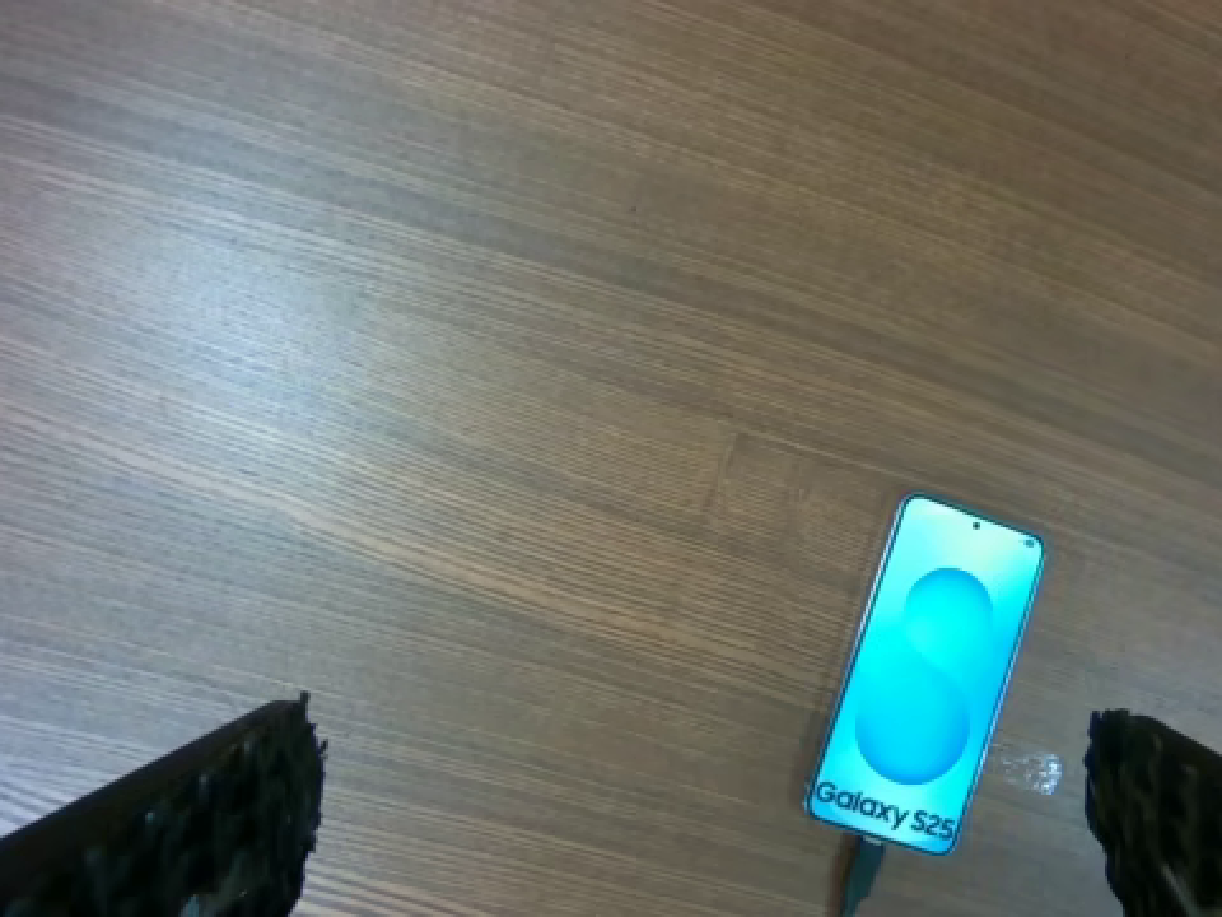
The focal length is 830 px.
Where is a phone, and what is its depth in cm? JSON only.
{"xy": [958, 574], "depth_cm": 36.2}
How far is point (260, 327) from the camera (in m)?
0.335
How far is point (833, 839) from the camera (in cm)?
35.6
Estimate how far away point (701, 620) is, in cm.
35.3
